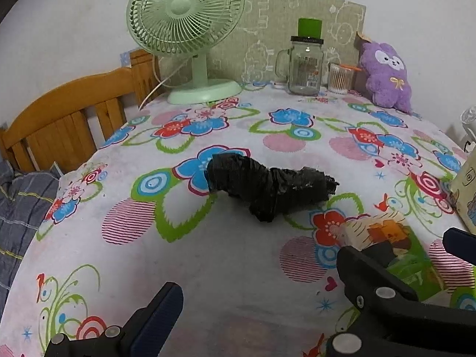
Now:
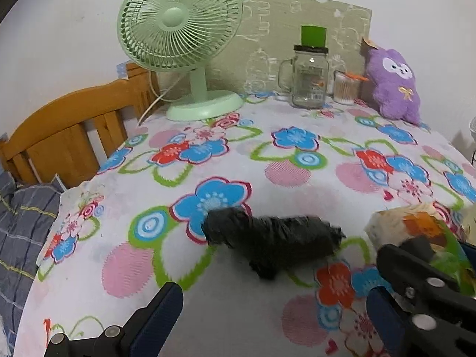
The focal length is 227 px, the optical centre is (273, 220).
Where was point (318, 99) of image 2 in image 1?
[313, 87]
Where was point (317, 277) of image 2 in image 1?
[314, 221]
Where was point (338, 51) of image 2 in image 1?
[333, 44]
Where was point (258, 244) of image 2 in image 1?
[258, 185]
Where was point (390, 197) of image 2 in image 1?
[381, 165]
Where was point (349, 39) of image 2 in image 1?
[344, 33]
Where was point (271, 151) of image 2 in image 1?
[269, 126]
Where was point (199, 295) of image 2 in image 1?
[198, 237]
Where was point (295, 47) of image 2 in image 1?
[292, 38]
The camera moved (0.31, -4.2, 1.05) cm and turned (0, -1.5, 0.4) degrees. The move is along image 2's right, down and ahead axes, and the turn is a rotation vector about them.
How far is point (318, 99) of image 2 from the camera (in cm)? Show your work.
Match in image 1: (313, 87)
Lens distortion: too large to triangulate
Depth by eye: about 41.6 cm
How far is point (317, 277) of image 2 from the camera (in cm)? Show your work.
Match in image 1: (314, 221)
Lens distortion: small
With the camera's turn undone = (314, 221) rotated by (0, 1.5, -0.4) degrees = (320, 221)
Shift in y = 221 - 277 = -56 px
Pixels from centre = 221 - 220 = 1 px
Depth = (focal length * move down - pixels from centre * move ahead) / shift = (227 * (-4.2) - 1 * 1.05) / (-56) = (-953.4 - 1.05) / (-56) = -954.45 / (-56) = 17.0 cm
